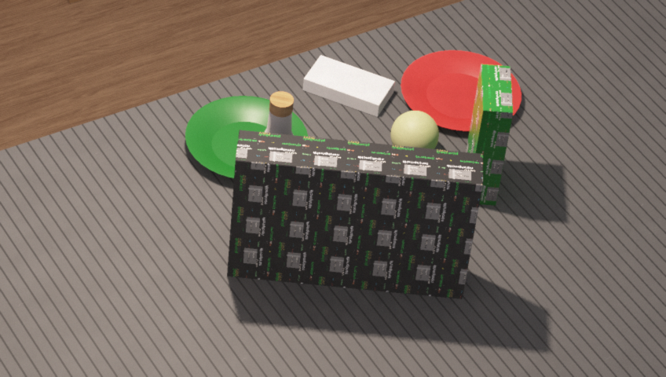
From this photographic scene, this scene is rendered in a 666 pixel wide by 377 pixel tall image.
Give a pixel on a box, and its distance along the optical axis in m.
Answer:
(353, 214), 2.770 m

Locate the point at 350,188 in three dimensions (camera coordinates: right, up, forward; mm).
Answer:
(22, 0, 2739)

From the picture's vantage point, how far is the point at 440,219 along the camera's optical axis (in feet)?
9.082

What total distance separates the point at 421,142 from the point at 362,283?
255 millimetres

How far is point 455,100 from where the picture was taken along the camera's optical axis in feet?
10.308

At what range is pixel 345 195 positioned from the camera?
274.9 centimetres

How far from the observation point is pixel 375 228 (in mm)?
2786

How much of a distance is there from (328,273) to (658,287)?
17.41 inches

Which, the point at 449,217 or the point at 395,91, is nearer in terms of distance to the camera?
the point at 449,217

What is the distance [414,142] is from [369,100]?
0.405ft

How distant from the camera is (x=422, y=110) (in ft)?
10.196

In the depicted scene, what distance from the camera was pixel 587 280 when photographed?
114.59 inches

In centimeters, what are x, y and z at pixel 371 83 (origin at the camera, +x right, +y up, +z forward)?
(5.4, 14.9, 312.4)

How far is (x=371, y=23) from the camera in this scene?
15.433 feet

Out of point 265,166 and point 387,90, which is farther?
point 387,90

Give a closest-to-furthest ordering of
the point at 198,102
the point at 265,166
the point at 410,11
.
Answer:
the point at 265,166, the point at 198,102, the point at 410,11

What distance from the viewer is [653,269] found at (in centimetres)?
293.7

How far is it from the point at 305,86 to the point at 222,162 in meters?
0.199
